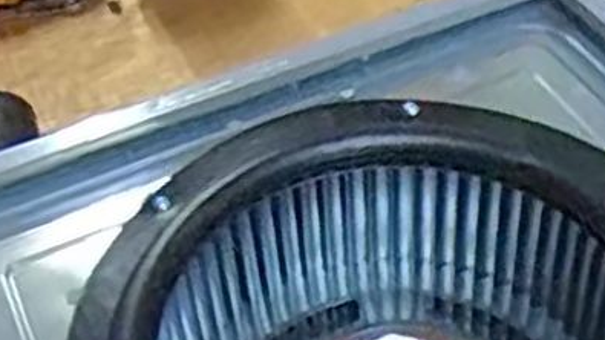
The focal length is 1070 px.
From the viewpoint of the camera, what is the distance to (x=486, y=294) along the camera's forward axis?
1.999 ft

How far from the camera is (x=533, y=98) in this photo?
0.570 meters

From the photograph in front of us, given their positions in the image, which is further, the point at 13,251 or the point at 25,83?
the point at 25,83

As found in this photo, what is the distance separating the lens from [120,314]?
1.602ft

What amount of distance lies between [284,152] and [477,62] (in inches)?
5.08

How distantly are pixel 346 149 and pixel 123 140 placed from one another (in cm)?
11.5

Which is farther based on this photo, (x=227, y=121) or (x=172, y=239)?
(x=227, y=121)

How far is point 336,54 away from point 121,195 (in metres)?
0.139

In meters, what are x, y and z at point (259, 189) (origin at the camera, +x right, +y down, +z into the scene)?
(-0.021, 0.010, 0.544)

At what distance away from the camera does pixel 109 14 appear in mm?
963

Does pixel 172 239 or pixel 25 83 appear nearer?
pixel 172 239

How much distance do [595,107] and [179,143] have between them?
218mm

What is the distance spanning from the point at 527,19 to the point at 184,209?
0.228 meters

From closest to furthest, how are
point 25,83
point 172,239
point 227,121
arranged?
point 172,239 < point 227,121 < point 25,83

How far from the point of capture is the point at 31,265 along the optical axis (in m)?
0.516

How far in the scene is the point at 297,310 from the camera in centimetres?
63.0

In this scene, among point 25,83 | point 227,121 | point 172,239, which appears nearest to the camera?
point 172,239

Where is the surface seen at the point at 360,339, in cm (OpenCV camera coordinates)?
(3.1, 8.8, 56.3)

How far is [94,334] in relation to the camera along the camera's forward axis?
0.480 m

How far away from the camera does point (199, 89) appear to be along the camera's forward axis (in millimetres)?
561

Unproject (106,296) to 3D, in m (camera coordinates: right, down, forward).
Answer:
(-0.089, 0.057, 0.496)

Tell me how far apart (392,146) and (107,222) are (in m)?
0.147

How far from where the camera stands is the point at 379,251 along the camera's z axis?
2.025 ft
